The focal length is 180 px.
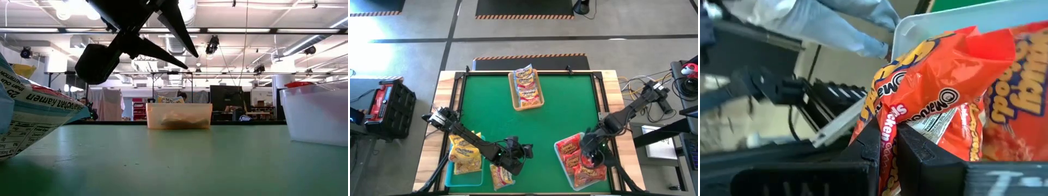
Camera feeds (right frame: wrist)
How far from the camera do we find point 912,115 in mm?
90

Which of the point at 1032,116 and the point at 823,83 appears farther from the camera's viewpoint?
the point at 823,83

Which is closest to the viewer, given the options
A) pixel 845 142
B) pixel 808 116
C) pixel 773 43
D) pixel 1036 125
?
pixel 1036 125

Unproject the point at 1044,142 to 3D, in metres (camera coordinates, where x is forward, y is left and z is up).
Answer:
(0.126, -0.124, -0.032)

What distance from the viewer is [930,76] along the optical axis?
0.288ft

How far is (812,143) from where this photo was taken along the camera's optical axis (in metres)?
0.27

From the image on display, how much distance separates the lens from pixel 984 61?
0.264ft

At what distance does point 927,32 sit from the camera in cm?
22.1

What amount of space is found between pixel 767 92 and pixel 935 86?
0.44m

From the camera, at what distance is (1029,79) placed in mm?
137

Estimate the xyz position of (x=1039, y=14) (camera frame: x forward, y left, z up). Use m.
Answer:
(0.148, -0.140, 0.070)

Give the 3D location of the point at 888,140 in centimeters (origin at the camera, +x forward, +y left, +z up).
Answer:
(8.4, -0.7, -2.0)

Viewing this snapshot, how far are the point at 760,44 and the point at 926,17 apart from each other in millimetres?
3184

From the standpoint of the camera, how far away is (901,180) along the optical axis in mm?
83

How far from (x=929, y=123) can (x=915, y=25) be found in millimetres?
161

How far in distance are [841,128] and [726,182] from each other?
0.491 feet

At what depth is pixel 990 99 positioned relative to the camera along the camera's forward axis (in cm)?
15.3

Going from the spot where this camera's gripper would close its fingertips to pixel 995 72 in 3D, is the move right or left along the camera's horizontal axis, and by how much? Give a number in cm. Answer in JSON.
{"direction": "right", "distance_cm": 4.8}

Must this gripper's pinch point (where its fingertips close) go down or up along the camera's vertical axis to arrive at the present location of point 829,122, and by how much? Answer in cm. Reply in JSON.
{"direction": "down", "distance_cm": 3.7}

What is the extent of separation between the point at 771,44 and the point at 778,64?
1.085 feet

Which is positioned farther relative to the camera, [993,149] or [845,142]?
[845,142]

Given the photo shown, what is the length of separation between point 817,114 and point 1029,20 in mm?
414

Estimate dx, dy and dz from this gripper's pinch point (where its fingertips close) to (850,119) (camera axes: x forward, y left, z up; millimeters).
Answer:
(174, 47, -15)

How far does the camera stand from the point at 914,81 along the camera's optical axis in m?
0.09

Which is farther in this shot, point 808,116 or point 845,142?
point 808,116

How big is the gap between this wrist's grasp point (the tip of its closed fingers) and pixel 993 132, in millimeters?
104

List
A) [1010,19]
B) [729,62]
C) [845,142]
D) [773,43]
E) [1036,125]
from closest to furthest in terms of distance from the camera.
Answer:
[1036,125] → [1010,19] → [845,142] → [729,62] → [773,43]
